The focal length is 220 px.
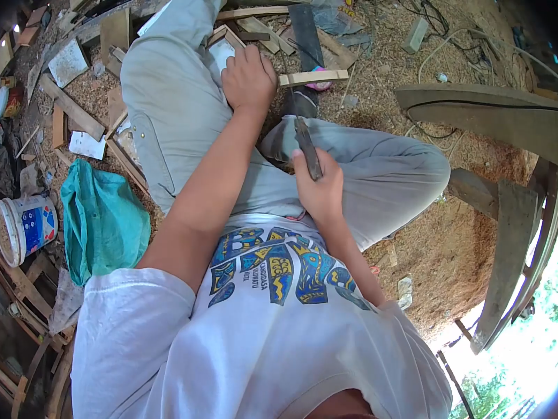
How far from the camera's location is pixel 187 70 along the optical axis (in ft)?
0.930

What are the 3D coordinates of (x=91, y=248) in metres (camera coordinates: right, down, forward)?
(-0.553, 0.112, 0.444)

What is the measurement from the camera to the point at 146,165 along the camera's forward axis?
0.316 metres

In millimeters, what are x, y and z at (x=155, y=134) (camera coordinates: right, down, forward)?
(-197, -122, 288)

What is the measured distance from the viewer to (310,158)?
32.2cm

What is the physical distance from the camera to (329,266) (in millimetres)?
279

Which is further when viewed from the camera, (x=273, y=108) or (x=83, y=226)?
(x=273, y=108)

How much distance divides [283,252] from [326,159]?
171 millimetres

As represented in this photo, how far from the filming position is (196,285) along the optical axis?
20.7 centimetres

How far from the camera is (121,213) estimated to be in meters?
0.578

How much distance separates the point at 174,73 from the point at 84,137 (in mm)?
629

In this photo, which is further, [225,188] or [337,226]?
[337,226]

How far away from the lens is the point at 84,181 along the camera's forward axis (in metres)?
0.482

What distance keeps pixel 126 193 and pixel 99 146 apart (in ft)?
0.717

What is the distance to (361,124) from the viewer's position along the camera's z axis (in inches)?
26.14

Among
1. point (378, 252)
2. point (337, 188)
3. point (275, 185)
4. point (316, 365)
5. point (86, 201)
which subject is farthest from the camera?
point (378, 252)

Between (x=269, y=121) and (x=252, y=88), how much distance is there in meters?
0.297

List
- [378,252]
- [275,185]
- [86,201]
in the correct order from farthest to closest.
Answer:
[378,252] → [86,201] → [275,185]

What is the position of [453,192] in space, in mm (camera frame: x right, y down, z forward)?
(794, -85, 730)

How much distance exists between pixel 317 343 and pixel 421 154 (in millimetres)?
446

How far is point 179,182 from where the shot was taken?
0.334 m

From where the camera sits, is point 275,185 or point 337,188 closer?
point 337,188

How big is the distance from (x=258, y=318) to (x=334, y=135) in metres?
0.479
